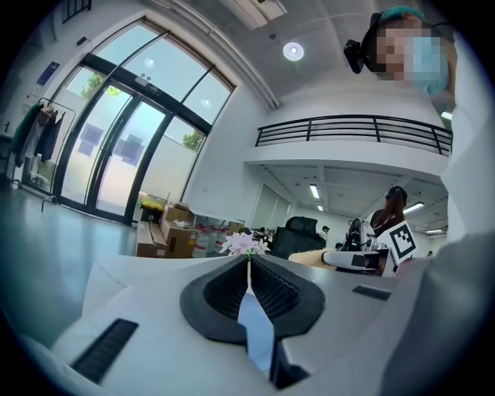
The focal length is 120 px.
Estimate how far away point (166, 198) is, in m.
2.166
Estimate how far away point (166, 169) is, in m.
2.097
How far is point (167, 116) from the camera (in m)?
1.844
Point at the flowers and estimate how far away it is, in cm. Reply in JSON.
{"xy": [245, 244], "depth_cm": 46.9}
